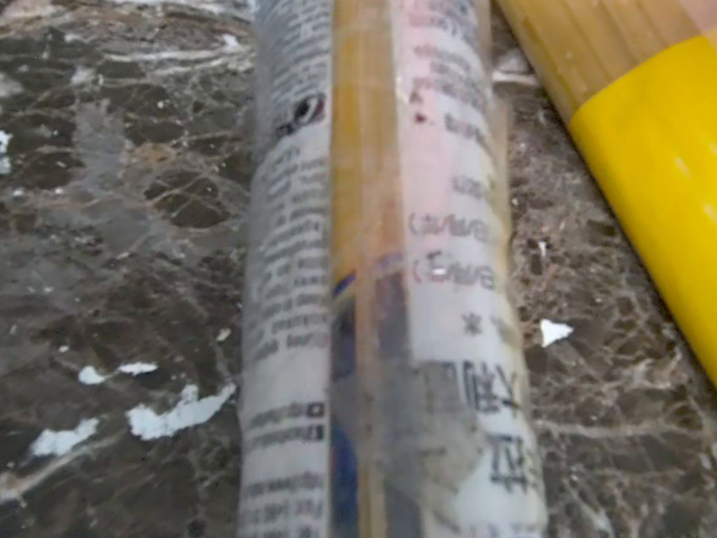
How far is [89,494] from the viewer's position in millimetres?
110

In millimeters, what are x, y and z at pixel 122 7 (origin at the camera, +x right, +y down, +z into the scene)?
(-66, -68, 171)

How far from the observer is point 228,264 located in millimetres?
135

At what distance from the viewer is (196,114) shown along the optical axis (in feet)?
0.509

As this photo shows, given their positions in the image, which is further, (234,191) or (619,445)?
(234,191)

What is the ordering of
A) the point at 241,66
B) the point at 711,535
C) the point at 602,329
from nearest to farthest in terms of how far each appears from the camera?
the point at 711,535 < the point at 602,329 < the point at 241,66

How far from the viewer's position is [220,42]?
0.550 ft

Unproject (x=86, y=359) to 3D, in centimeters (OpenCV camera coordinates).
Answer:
(-5.7, 1.8, 12.3)

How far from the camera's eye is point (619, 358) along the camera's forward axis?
0.131 metres

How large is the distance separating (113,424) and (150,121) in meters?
0.074

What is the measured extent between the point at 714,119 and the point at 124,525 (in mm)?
151

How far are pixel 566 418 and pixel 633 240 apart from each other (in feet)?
0.158

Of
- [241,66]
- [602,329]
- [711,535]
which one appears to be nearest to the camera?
[711,535]

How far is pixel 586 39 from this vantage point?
0.153 metres

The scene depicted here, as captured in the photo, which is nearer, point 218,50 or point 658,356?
point 658,356

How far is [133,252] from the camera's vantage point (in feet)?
0.444

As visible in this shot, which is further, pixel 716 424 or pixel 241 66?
pixel 241 66

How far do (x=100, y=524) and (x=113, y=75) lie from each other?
0.107m

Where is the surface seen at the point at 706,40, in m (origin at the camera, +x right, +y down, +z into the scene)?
(0.086, -0.052, 0.138)

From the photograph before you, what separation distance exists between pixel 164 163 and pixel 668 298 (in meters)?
0.128

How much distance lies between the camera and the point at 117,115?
0.153m

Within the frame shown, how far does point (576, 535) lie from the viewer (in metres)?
0.112

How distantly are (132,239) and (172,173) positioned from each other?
0.020m
